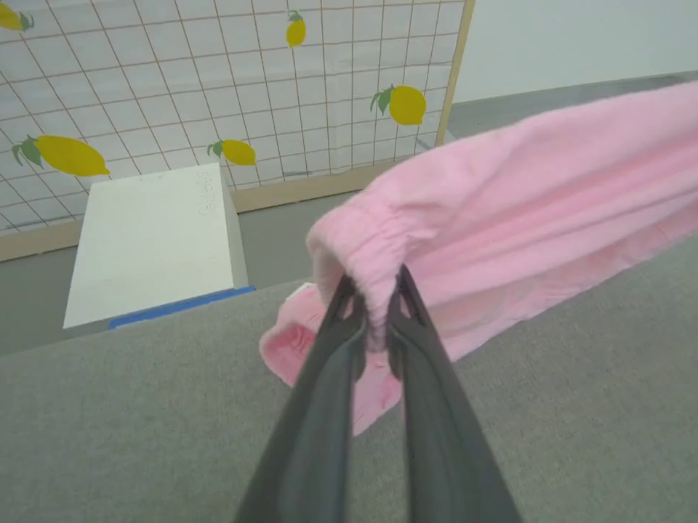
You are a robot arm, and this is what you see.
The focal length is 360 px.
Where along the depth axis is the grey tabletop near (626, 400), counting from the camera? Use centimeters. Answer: 19.6 centimeters
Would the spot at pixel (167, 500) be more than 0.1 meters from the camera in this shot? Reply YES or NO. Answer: YES
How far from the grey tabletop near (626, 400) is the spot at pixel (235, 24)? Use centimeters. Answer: 60.7 centimeters
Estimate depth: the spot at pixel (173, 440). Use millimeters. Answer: 190 millimeters
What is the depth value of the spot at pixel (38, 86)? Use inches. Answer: 19.0 inches
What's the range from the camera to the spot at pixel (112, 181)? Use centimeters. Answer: 63.3 centimeters
